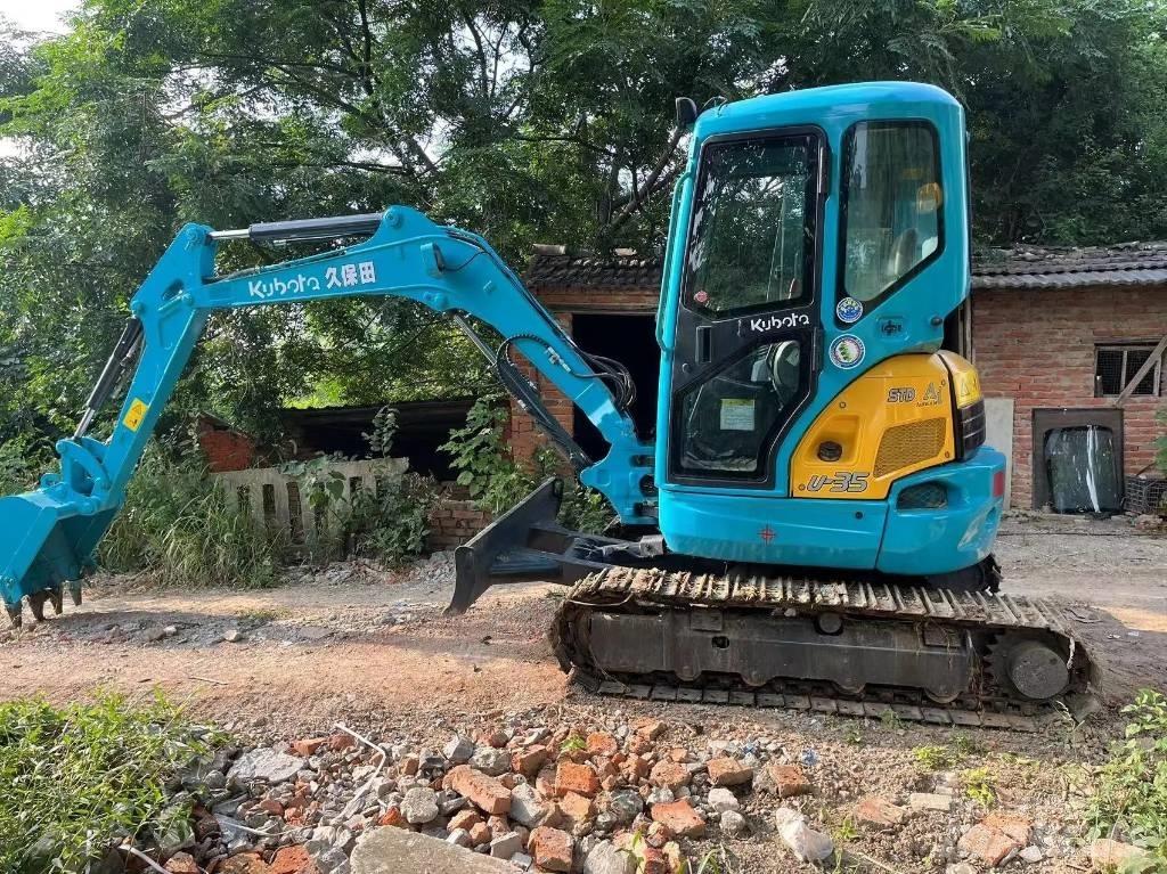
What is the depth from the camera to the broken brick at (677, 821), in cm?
286.3
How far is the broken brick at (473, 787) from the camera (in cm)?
300.4
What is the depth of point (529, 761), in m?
3.240
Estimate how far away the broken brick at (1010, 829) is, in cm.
287.7
